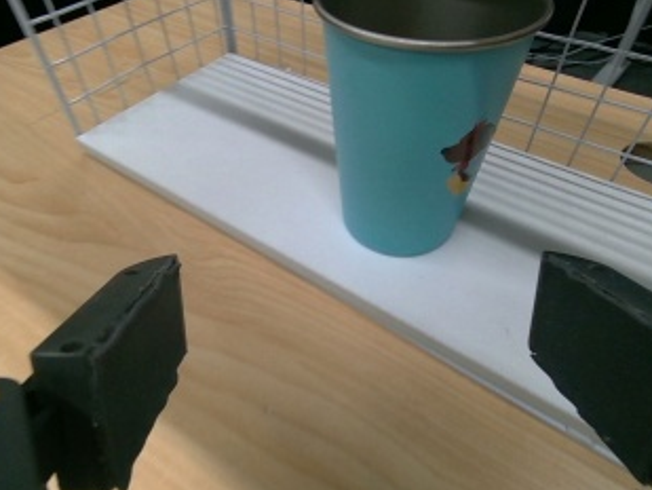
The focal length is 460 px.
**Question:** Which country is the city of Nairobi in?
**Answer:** Kenya

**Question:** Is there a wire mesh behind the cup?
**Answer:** Yes, there is a wire mesh behind the cup.

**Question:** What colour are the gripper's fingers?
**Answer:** The gripper's fingers are black.

**Question:** What distance separates point 30,134 from the teal metal cup at pixel 425,119? Use mm.
**Answer:** 322 mm

**Question:** How much distance separates the camera from point 471,277? Use mm.
**Answer:** 226 mm

**Question:** what is distance of the teal metal cup at pixel 425,119 to the camera
Use mm.
**Answer:** 170 mm

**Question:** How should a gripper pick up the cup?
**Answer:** Grip it gently around its sides and keep it upright, in case there is something inside.

**Question:** is point 518,476 nearer to camera compared to point 30,134
True or false?
**Answer:** true

